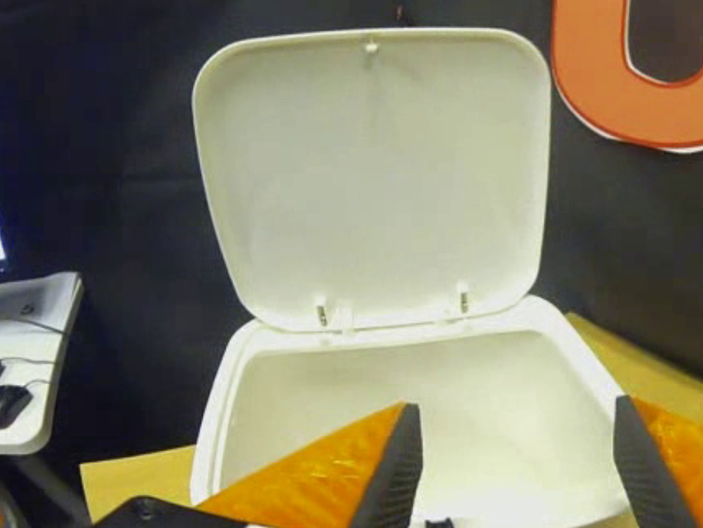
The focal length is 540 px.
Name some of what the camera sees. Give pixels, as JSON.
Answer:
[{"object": "small white stand", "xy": [43, 341]}, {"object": "mouse", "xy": [4, 404]}]

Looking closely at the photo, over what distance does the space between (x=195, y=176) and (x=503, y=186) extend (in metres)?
0.79

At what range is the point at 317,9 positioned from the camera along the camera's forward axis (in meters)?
0.66

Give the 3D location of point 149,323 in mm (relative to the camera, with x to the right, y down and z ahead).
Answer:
(-450, 160, 1094)

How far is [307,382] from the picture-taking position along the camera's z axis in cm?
34.4

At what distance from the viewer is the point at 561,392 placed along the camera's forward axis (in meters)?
0.29

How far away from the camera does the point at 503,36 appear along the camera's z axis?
24.1 centimetres

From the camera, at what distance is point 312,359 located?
33.3 centimetres

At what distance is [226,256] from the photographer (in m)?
0.32

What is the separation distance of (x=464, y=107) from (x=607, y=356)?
0.50 m

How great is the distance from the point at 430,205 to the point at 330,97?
9.1cm

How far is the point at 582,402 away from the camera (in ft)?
0.87

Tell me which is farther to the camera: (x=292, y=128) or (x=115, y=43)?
(x=115, y=43)

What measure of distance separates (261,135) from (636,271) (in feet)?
1.43

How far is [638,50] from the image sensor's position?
42.9 cm

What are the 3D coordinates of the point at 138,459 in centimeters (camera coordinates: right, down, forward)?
(-29.9, 29.4, 60.9)

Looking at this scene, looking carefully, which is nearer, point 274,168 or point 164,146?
point 274,168

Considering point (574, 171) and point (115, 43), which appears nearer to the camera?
point (574, 171)
